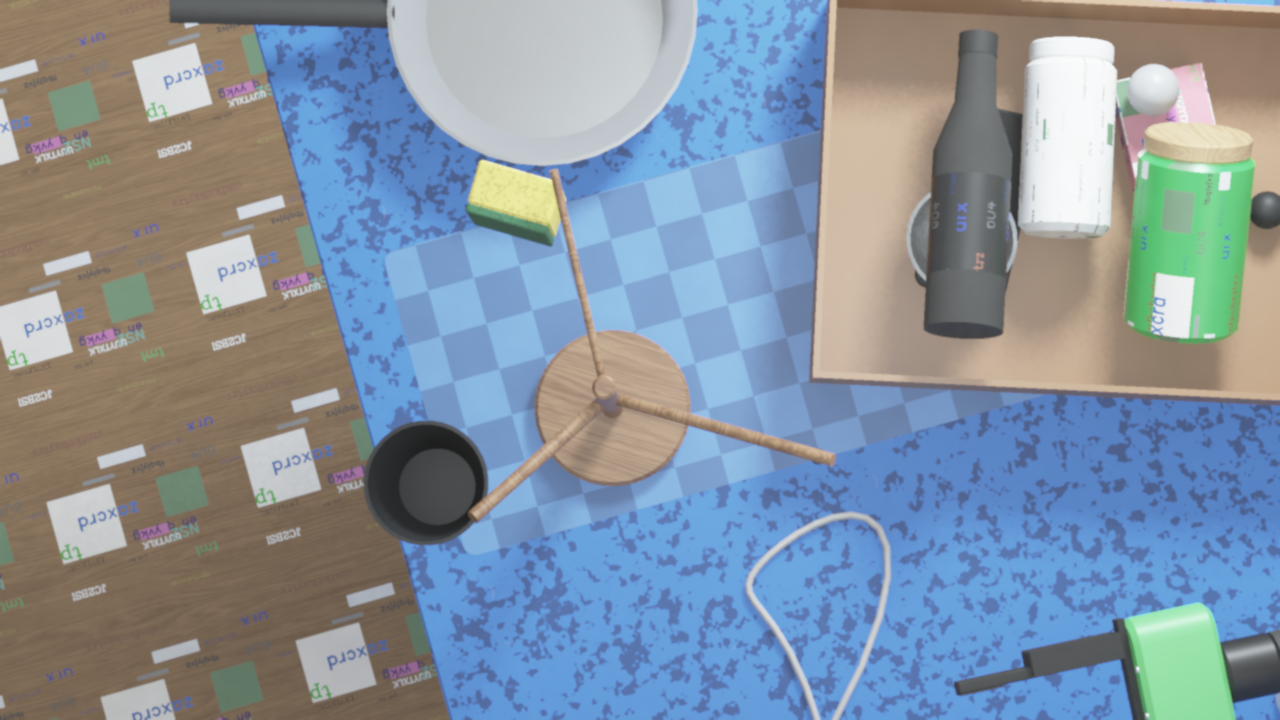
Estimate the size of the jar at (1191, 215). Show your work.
True size: about 16.6 cm
Edges: (1179, 342), (1200, 123)
Apparent size = sqrt((1200 - 1179)^2 + (342 - 123)^2) = 220 px
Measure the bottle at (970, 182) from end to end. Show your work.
True size: about 23.8 cm
Edges: (962, 338), (978, 29)
Apparent size = sqrt((978 - 962)^2 + (338 - 29)^2) = 309 px
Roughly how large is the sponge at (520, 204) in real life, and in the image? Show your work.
True size: about 6.4 cm
Edges: (470, 190), (559, 216)
Apparent size = sqrt((559 - 470)^2 + (216 - 190)^2) = 93 px
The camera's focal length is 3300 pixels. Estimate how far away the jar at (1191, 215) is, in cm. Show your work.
Distance = focal length * true size / apparent size = 3300 * 16.6 / 220 = 249.0 cm
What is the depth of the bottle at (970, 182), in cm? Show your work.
Distance = focal length * true size / apparent size = 3300 * 23.8 / 309 = 254.2 cm
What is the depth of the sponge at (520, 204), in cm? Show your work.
Distance = focal length * true size / apparent size = 3300 * 6.4 / 93 = 227.1 cm
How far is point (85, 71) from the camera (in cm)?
348.4
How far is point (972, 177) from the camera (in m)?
2.47
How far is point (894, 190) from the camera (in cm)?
258.1
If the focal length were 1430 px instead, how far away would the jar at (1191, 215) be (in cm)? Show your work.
Distance = focal length * true size / apparent size = 1430 * 16.6 / 220 = 107.9 cm
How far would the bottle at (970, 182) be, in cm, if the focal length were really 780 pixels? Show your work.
Distance = focal length * true size / apparent size = 780 * 23.8 / 309 = 60.1 cm
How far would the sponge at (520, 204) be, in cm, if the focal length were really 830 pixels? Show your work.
Distance = focal length * true size / apparent size = 830 * 6.4 / 93 = 57.1 cm
